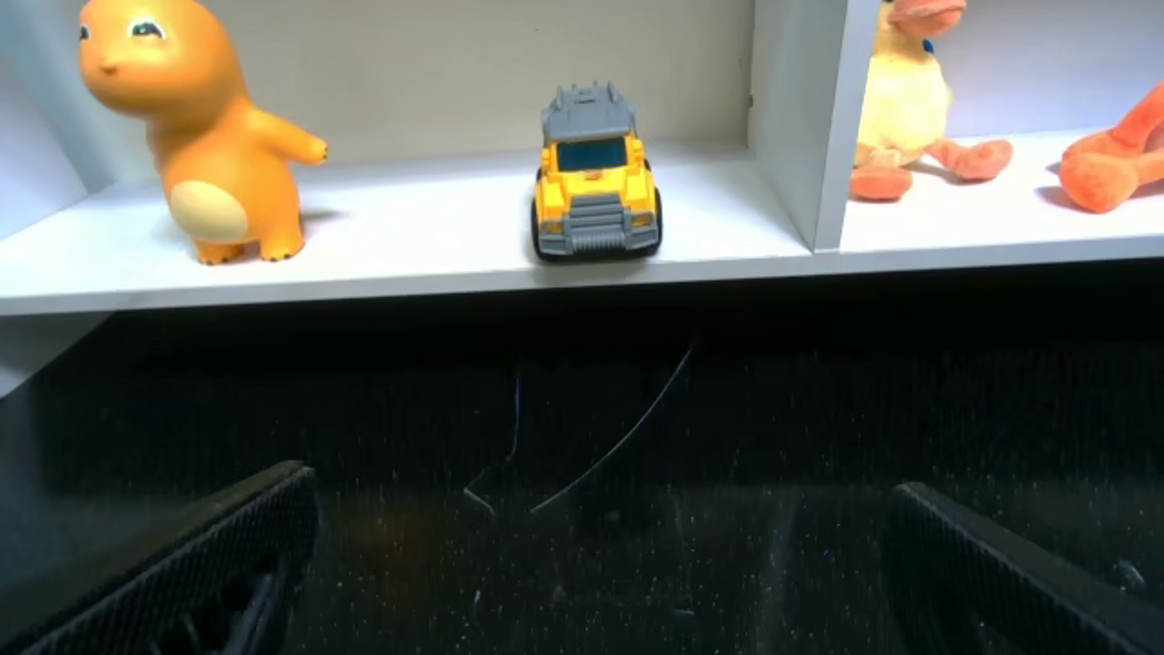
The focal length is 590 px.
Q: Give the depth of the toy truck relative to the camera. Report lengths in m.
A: 0.266 metres.
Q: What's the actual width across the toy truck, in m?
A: 0.052 metres.
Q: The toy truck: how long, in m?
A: 0.083 metres.
